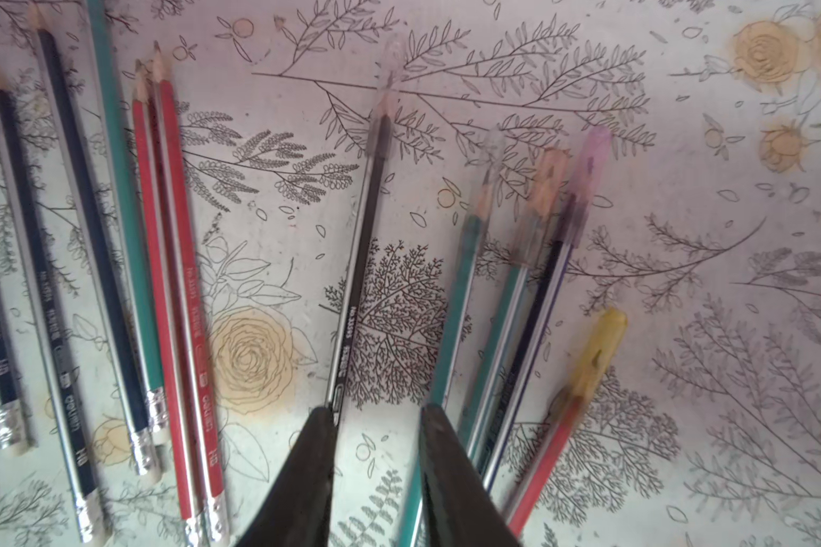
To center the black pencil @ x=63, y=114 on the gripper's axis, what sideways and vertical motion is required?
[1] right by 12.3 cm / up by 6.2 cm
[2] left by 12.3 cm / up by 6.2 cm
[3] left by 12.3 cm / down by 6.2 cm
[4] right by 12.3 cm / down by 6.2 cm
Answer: [2] left by 12.3 cm / up by 6.2 cm
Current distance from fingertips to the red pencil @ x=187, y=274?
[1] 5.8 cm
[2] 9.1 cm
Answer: [2] 9.1 cm
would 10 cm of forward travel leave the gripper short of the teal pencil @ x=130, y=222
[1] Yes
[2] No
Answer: [2] No
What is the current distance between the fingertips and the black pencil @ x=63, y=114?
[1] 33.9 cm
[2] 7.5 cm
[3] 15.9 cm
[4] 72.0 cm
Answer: [3] 15.9 cm
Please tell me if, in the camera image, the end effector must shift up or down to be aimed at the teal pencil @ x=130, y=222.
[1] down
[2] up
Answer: [2] up
